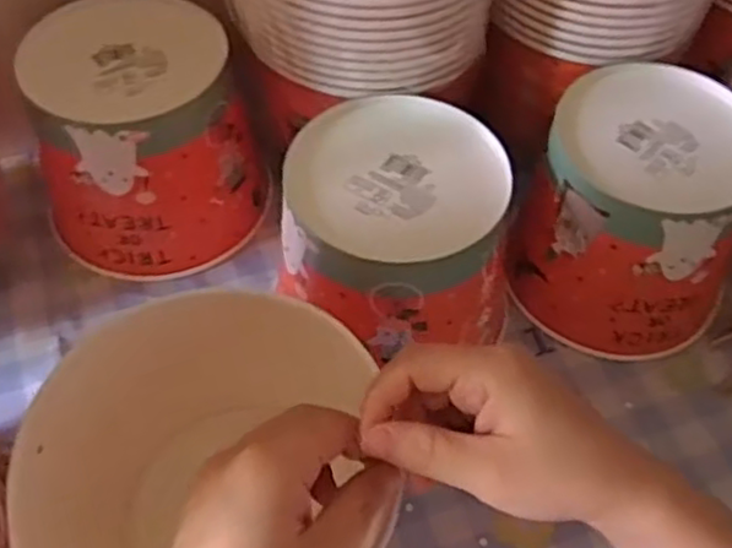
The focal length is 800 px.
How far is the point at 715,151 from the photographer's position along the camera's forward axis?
1.581 feet

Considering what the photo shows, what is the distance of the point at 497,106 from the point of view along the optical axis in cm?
58.7

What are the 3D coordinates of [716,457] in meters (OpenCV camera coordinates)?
(0.225, 0.118, 0.501)

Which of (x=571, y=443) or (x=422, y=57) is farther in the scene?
(x=422, y=57)

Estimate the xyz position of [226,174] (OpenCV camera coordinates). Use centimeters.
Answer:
(-9.5, -6.8, 55.2)

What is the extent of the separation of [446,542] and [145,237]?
0.919 ft

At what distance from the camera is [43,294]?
0.57m

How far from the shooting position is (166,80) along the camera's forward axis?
1.690 ft

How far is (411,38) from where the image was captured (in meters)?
0.46

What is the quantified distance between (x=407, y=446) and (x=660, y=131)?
298mm

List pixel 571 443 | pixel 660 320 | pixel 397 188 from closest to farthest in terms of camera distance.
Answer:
pixel 571 443
pixel 397 188
pixel 660 320

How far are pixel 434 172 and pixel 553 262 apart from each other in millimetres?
109

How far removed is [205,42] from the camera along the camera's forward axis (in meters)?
0.54

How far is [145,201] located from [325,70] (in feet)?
0.48

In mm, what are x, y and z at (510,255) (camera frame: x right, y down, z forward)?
(104, -13, 569)

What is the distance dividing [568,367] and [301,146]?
0.23 m

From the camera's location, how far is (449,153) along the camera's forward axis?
1.554 feet

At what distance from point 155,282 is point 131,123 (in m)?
0.13

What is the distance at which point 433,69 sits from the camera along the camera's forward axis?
48.7cm

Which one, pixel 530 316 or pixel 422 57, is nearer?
pixel 422 57

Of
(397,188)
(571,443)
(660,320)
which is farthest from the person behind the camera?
(660,320)

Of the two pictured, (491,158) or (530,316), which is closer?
(491,158)

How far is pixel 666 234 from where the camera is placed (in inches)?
17.81
